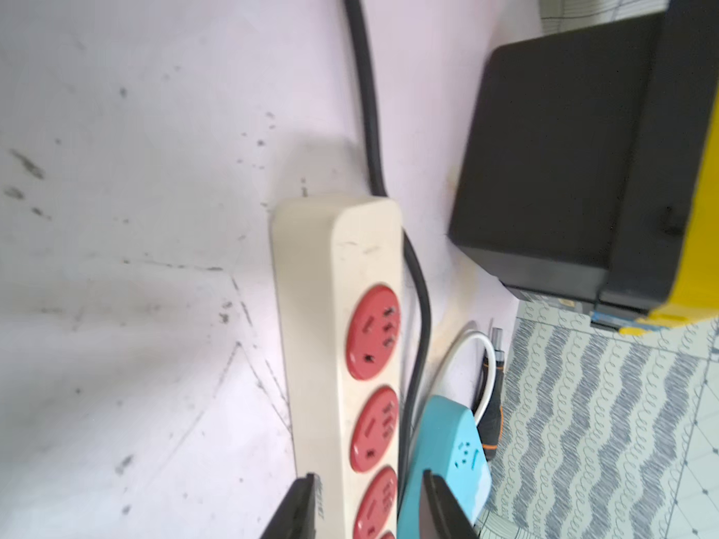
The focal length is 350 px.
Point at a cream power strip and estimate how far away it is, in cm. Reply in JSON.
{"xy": [336, 235], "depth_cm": 11.0}
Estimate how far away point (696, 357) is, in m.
0.51
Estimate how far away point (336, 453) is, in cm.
14.1
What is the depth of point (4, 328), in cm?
7.1
